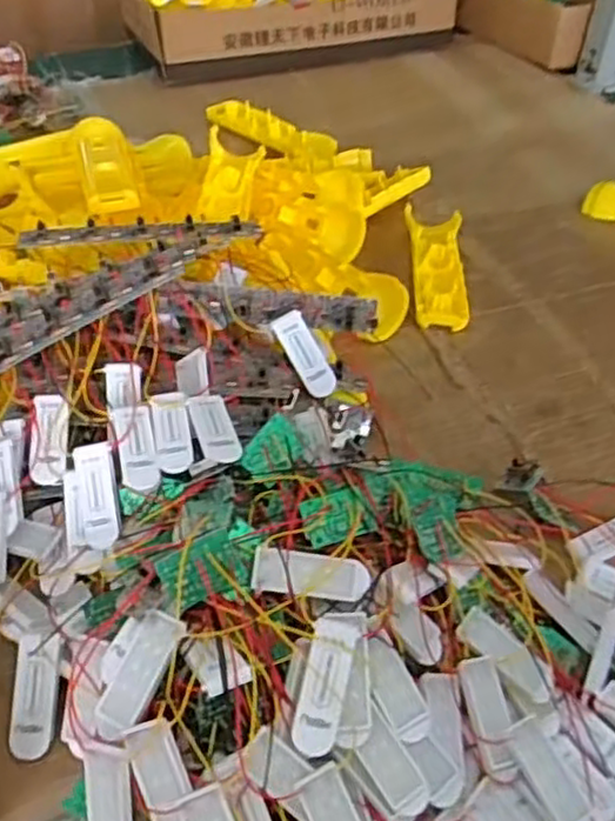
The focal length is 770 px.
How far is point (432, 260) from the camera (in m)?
0.658
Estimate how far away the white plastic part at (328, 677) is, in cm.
34.7
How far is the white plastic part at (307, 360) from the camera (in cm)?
49.9
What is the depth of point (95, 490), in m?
0.420
